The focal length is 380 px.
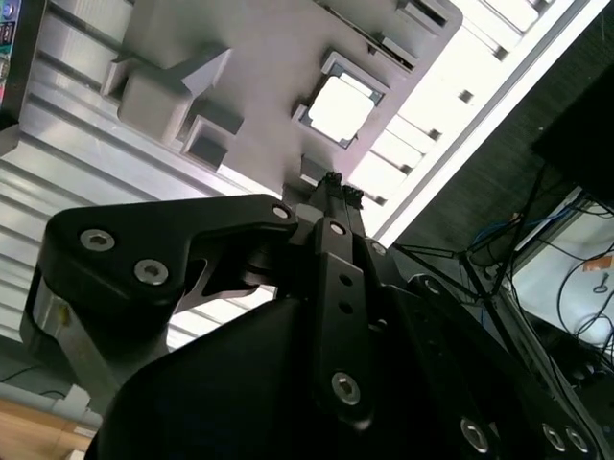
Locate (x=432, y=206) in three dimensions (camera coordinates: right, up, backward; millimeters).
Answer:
(447, 77, -1341)

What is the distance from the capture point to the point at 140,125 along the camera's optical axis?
0.622ft

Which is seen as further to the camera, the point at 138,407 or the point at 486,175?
the point at 486,175

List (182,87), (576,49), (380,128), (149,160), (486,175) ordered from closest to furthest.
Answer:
(182,87), (380,128), (149,160), (576,49), (486,175)

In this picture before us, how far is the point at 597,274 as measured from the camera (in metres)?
1.312

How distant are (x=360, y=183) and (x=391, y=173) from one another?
0.031 meters

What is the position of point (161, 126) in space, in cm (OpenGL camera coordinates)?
(-7.2, 5.1, -19.0)

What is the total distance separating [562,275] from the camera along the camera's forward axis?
1.310 meters

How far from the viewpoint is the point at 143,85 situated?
180 mm

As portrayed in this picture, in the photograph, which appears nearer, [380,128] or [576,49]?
[380,128]

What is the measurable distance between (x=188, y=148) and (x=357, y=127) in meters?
0.138

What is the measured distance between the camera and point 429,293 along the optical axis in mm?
115

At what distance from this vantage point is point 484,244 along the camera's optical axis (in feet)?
4.178

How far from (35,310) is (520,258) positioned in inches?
56.73

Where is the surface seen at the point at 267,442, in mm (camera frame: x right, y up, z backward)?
(-6, -33, -57)

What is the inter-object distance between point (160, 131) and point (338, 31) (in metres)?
0.172

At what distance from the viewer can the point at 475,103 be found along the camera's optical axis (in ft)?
1.060

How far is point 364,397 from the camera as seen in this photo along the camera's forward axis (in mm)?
65

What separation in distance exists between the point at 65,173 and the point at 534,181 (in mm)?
1362

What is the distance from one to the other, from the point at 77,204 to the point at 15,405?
2.362ft

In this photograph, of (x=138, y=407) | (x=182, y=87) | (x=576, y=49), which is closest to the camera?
(x=138, y=407)

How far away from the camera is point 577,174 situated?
1.038 m

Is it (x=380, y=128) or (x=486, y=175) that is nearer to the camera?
(x=380, y=128)
